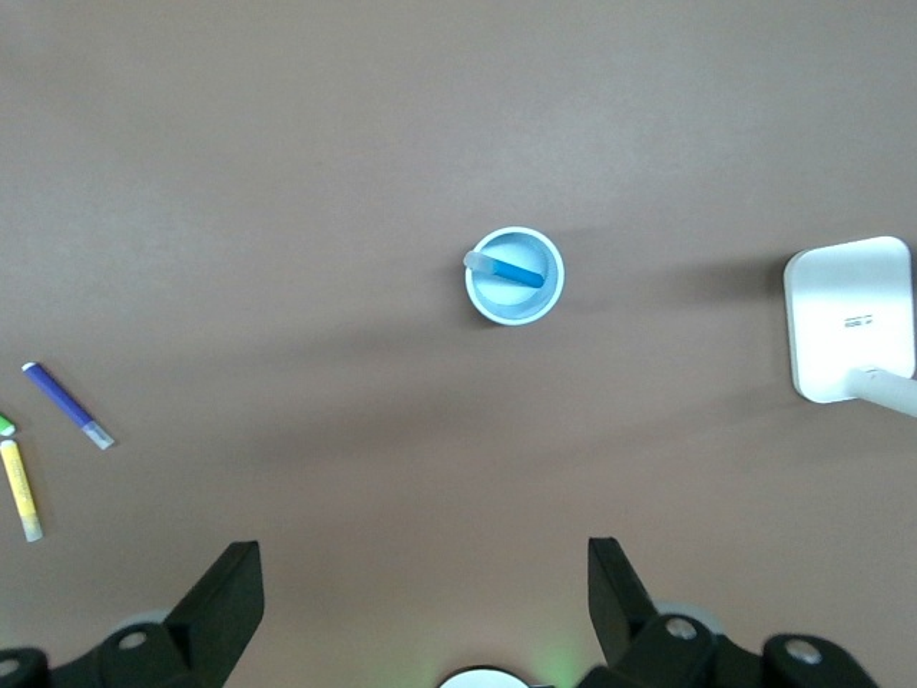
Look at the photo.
| the bright blue marker near (476, 261) along-axis offset from fingertips | 16 inches |
| the bright blue marker near (476, 261) left/right of gripper | Right |
| wrist frame vert delta from the tool axis to the bright blue marker near (476, 261) | Up: 4 inches |
